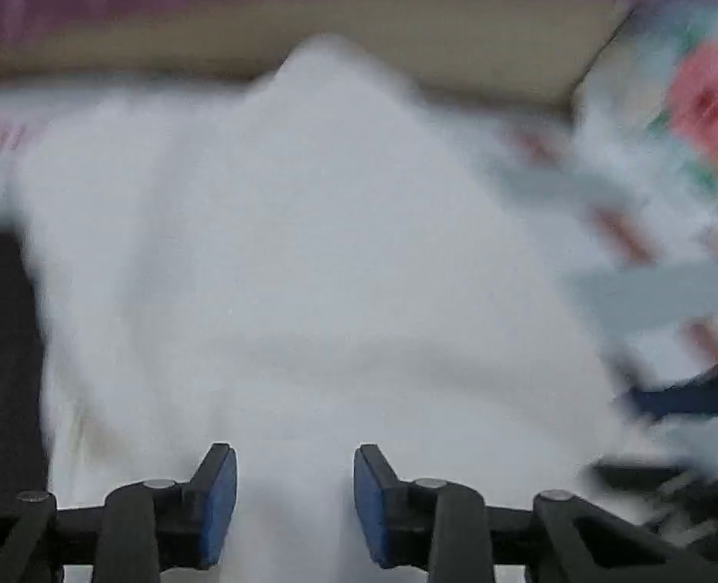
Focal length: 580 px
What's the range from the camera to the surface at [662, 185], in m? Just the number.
0.66
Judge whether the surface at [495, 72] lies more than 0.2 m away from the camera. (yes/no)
Yes.
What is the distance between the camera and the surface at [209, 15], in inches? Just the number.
16
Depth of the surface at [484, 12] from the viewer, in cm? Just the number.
49
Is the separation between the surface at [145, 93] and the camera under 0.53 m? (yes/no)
Yes.
